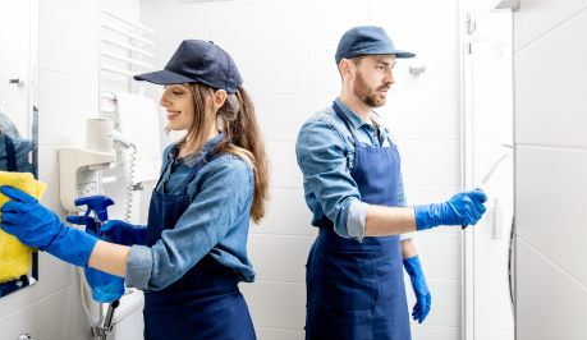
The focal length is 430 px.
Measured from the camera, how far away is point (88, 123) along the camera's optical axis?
138cm

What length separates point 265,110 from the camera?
2.03 metres

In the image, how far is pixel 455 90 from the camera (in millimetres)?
1859

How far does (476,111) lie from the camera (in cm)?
151

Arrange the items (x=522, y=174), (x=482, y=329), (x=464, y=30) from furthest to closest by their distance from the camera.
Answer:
(x=464, y=30)
(x=482, y=329)
(x=522, y=174)

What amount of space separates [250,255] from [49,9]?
1306 millimetres

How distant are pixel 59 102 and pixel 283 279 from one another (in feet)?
4.00

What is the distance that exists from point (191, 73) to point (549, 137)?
0.85m

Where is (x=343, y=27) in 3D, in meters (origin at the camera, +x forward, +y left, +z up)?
(1.92, -0.23, 0.65)

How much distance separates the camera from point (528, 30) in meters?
0.79

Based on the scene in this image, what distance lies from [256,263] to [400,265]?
79cm

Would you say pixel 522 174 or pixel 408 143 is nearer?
pixel 522 174

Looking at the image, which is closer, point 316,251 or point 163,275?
point 163,275

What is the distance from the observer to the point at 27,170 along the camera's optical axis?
117 cm

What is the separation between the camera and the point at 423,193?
6.24 feet

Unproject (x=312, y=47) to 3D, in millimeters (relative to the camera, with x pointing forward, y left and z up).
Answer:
(1964, -90, 570)

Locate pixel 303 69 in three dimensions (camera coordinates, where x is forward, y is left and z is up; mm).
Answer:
(1980, -48, 472)

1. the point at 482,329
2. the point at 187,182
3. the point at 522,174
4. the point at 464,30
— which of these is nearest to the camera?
the point at 522,174

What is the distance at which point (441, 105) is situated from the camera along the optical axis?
1.88 m

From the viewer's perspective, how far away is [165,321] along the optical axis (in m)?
1.17

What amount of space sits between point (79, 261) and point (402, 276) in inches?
40.1

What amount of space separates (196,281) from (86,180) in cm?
55
